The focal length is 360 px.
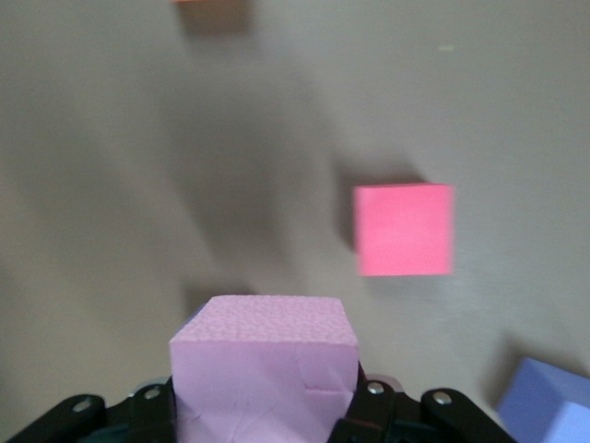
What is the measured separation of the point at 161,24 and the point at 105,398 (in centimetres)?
35.3

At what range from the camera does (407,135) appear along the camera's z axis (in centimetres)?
28.1

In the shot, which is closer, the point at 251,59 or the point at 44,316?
the point at 251,59

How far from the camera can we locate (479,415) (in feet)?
0.32

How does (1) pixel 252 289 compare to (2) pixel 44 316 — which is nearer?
(1) pixel 252 289

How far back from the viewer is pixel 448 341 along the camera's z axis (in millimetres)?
302

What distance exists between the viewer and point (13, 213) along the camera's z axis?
335 millimetres

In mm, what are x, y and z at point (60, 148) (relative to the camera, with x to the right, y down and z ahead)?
(-214, -67, 319)

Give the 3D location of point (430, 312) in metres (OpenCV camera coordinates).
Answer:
(0.112, 0.075, 0.300)

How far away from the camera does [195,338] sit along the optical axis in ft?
0.36

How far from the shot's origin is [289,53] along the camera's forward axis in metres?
0.28

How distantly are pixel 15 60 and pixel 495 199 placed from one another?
425 mm

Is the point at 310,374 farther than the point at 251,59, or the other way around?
the point at 251,59

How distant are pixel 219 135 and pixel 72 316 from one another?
23.0cm

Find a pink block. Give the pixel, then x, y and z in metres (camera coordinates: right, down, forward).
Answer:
[265,365], at (-0.010, 0.043, 0.108)

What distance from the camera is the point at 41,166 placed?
324 millimetres

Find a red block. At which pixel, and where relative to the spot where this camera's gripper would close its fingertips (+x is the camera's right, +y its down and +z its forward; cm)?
[405, 230], offset (8.1, -5.5, 6.9)

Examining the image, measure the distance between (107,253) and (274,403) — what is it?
0.28 m

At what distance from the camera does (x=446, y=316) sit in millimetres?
299
